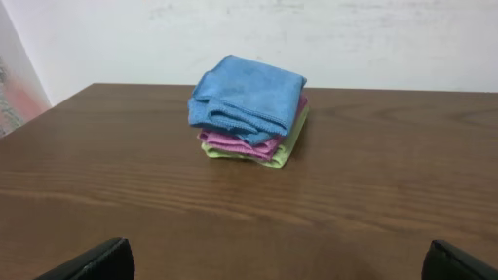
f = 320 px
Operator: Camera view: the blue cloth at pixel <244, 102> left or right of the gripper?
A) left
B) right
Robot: A) left
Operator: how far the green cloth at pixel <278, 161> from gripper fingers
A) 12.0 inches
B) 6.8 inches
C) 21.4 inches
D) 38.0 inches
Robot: A) 12.0 inches
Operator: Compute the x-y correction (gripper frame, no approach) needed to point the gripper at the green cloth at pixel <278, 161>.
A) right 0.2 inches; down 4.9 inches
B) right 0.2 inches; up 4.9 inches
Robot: A) right 0.2 inches; down 4.9 inches
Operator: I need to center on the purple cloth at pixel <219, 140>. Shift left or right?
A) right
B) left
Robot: B) left
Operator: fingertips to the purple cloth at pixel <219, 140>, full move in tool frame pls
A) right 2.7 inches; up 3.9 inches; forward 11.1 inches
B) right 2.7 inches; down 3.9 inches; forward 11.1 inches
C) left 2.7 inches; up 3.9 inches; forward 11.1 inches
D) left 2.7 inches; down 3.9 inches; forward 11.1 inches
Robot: D) left 2.7 inches; down 3.9 inches; forward 11.1 inches
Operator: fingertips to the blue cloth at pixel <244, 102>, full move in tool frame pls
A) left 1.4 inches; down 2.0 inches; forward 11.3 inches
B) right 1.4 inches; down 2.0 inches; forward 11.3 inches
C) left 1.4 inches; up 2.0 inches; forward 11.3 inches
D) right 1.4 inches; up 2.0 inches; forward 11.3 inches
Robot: A) left 1.4 inches; down 2.0 inches; forward 11.3 inches
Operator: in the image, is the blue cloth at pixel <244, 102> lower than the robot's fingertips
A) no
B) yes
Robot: A) no
